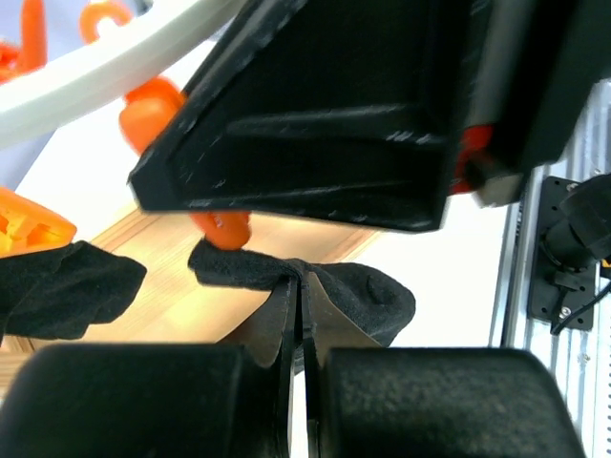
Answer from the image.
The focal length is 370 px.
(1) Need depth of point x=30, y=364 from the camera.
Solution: About 3.4 cm from the camera.
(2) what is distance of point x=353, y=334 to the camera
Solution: The camera is 8.3 cm from point x=353, y=334.
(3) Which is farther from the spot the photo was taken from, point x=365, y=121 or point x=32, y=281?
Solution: It's point x=32, y=281.
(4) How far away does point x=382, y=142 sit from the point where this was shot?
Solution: Looks like 8.5 cm.
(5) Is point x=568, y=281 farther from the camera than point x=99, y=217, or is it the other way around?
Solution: That's point x=99, y=217.
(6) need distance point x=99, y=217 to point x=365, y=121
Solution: 54.5 cm or so.
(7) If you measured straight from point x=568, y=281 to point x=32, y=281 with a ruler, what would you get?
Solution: Somewhere around 53.3 cm.
